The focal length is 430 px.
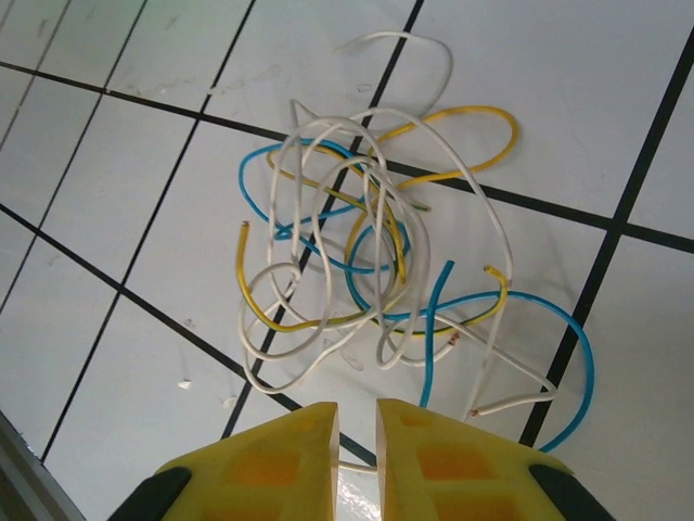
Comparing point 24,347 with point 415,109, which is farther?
point 24,347

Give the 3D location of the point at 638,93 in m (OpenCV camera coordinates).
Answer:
(0.092, -0.054, 0.134)

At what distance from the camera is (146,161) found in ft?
0.782

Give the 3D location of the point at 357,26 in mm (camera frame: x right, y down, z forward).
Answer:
(5, -107, 192)

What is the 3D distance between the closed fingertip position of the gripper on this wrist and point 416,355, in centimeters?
5.8

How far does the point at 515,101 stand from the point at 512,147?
0.061 feet

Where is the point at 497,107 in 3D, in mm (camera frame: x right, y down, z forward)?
(54, -57, 154)

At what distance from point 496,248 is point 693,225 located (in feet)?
0.176

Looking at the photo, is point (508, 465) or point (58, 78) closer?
point (508, 465)

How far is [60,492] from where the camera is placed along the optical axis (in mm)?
208

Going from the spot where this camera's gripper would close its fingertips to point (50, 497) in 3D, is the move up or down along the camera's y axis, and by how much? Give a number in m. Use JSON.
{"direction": "down", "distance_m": 0.080}

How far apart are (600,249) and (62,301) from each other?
0.268 m

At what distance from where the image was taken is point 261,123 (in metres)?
0.205

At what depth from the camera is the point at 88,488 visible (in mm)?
201

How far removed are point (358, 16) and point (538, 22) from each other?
79 mm

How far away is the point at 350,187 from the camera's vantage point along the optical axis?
0.570 feet

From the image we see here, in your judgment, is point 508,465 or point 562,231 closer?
point 508,465

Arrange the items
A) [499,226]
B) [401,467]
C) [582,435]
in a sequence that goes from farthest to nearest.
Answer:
[499,226] → [582,435] → [401,467]

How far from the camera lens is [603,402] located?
12.0cm

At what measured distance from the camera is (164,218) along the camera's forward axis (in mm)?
221

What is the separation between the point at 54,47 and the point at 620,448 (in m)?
0.418

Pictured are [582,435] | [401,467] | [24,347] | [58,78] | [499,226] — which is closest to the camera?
[401,467]

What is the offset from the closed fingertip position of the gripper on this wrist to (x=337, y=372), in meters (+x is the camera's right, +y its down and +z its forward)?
(-0.005, 0.005, 0.065)

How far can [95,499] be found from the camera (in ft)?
0.648

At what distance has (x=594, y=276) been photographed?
0.128 meters

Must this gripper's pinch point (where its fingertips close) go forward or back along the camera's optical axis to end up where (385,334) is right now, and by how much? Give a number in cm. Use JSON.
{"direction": "forward", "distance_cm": 5.5}

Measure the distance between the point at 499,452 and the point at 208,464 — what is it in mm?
45
